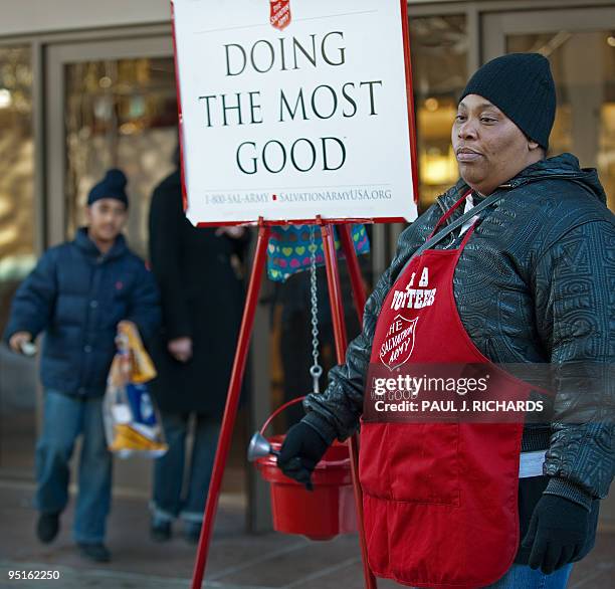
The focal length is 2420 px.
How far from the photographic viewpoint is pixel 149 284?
1141 cm

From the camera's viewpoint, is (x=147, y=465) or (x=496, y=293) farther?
(x=147, y=465)

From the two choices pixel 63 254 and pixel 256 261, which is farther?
pixel 63 254

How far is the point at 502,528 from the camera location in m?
5.05

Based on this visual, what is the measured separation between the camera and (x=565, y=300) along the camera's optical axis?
195 inches

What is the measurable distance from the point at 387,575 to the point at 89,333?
18.9 ft

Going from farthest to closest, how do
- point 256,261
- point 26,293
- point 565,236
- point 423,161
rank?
point 423,161 → point 26,293 → point 256,261 → point 565,236

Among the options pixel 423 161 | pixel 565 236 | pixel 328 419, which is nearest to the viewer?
pixel 565 236

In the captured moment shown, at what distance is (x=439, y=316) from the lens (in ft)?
17.1

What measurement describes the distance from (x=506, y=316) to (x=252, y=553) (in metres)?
6.18

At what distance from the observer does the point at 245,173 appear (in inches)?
284

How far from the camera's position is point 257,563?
35.4 feet

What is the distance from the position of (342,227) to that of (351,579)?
3.22 m

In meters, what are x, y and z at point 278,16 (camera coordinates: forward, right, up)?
(6.94, -0.08, 0.80)

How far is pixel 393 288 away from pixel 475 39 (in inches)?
256

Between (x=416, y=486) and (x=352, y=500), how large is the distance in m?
2.11

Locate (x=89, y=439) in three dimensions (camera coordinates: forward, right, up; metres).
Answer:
(11.14, -1.00, -0.67)

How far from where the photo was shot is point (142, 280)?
37.4ft

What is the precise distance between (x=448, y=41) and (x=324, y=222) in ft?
18.2

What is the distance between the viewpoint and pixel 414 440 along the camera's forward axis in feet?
17.2

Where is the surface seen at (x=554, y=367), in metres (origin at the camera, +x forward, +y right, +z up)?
(5.00, 0.51, -0.15)

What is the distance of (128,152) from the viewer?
13977 millimetres

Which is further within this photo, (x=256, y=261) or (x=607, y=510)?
(x=607, y=510)
